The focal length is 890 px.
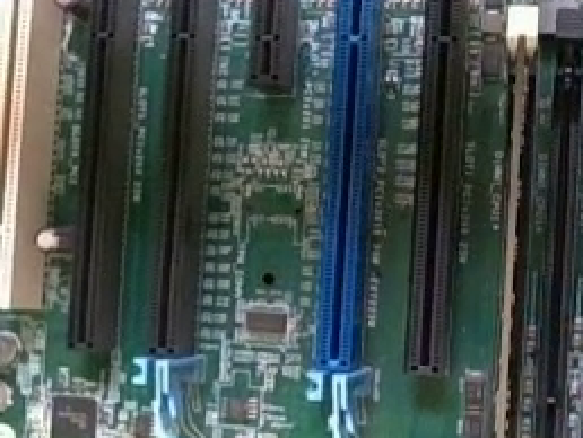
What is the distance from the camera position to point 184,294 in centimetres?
21.4

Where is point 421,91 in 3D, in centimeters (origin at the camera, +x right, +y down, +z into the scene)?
(3.0, -2.9, 20.3)

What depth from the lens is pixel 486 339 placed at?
0.198m

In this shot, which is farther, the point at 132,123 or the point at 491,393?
the point at 132,123

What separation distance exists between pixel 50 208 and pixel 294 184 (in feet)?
0.204

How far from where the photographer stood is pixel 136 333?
22.2 cm

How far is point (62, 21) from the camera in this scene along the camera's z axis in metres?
0.233

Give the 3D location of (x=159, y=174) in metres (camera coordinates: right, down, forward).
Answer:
(-0.031, -0.010, 0.222)

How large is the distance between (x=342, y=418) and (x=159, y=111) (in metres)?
0.089

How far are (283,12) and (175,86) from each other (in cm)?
3.1

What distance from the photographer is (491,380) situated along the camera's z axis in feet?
0.645

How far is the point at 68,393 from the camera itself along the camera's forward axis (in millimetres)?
225

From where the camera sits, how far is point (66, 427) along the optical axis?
224mm

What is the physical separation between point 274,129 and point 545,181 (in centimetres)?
6.6

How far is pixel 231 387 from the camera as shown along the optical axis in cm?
21.4

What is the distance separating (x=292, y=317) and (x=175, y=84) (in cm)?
6.1

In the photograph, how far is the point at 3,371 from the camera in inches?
9.09

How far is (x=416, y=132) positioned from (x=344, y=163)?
0.020 metres

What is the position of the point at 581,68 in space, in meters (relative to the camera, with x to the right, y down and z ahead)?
(0.064, -0.033, 0.192)
